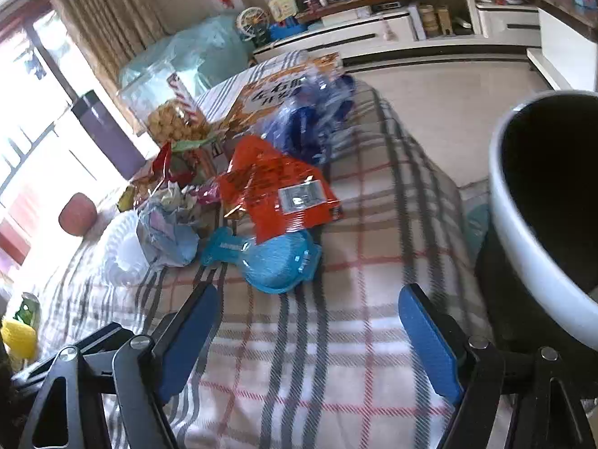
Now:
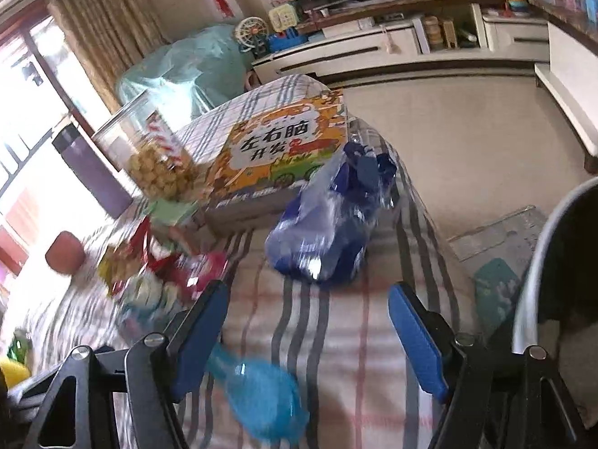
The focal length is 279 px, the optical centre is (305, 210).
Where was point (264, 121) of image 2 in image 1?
[271, 80]
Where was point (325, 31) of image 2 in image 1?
[323, 20]
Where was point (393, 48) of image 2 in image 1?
[390, 35]
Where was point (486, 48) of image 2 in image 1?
[480, 34]
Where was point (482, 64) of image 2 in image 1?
[476, 49]
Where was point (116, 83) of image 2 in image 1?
[118, 73]
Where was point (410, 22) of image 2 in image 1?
[407, 10]
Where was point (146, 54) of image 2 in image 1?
[148, 45]
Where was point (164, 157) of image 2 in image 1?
[182, 113]
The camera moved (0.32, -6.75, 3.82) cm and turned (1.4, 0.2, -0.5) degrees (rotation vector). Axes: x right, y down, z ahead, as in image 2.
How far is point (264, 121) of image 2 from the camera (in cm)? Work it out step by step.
In image 1: (271, 80)
Lens distortion: too large to triangulate
Depth by eye ≈ 33.1 cm
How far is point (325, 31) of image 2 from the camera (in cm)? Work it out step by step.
In image 1: (323, 20)
Lens distortion: too large to triangulate
Depth by eye ≈ 142.1 cm
